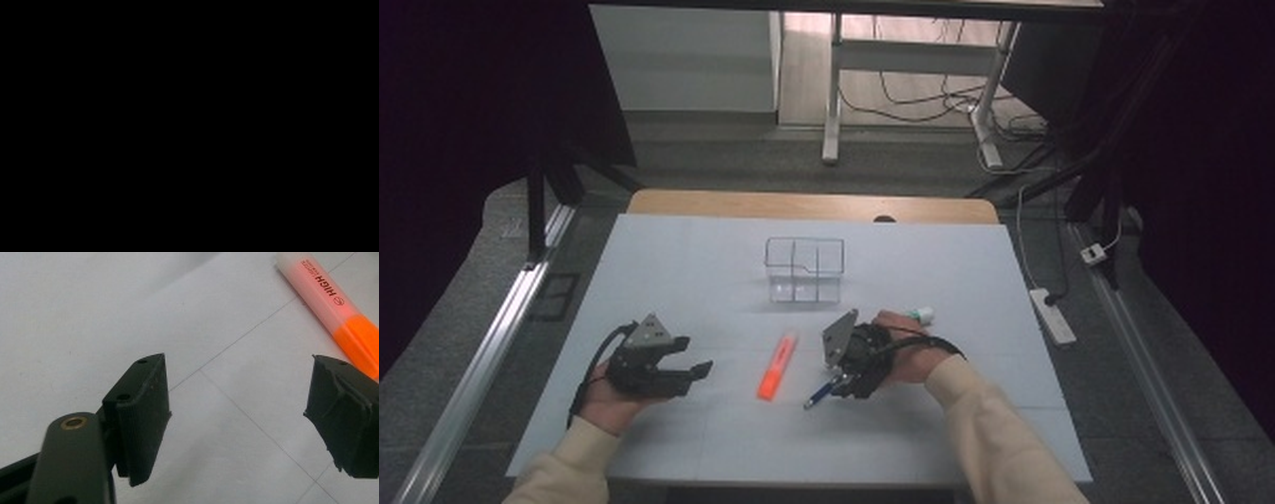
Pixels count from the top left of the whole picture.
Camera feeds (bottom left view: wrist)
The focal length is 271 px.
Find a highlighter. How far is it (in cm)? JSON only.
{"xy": [338, 310], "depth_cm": 17.7}
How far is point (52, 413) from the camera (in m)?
0.150
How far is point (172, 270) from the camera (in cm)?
20.5
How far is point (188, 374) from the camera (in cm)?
16.6
